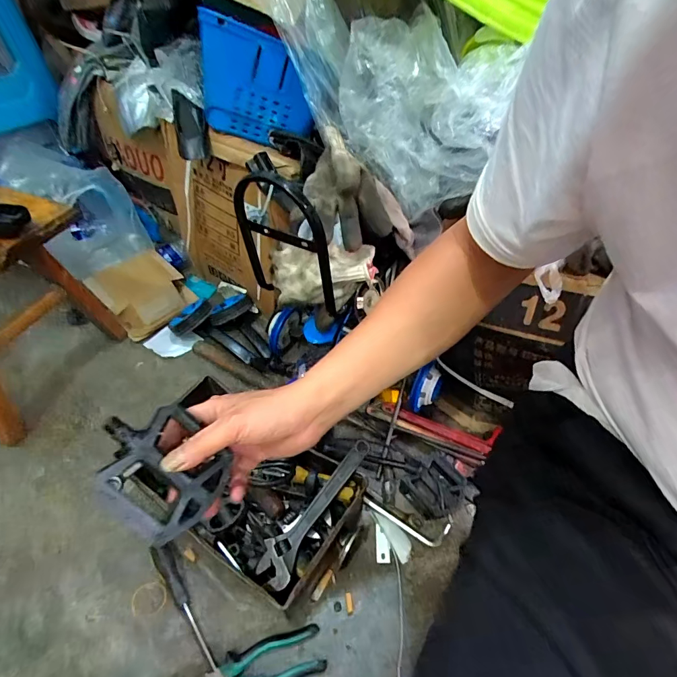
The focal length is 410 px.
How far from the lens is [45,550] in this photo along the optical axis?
25.27 inches

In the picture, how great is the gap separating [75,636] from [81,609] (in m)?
0.032

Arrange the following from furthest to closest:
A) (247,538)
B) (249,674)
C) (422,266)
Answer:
(247,538)
(249,674)
(422,266)

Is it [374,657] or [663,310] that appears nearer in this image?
[663,310]

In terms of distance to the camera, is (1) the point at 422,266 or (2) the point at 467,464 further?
(2) the point at 467,464

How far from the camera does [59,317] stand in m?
0.963

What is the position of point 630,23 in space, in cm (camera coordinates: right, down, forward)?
(11.0, -11.8, 15.3)

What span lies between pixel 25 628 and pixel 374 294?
0.689 meters

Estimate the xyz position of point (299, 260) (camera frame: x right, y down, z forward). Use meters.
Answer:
(-0.055, -0.110, 0.568)

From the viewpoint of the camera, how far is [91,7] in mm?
1047

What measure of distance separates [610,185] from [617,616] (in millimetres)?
218

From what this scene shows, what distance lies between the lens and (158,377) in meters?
0.865

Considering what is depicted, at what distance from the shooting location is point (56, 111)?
922 mm

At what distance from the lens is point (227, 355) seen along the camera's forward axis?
34.98 inches

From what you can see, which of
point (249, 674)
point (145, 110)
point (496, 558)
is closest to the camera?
point (496, 558)

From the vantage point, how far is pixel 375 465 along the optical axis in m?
0.749

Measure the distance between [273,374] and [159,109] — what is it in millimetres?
555

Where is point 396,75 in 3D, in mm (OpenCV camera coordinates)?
(78, -353, 545)

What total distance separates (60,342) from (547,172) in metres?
1.007

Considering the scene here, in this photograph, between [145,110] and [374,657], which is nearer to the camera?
[374,657]

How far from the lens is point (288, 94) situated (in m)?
0.669

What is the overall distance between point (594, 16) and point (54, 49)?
1.515 meters

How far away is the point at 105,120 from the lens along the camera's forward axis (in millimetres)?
961
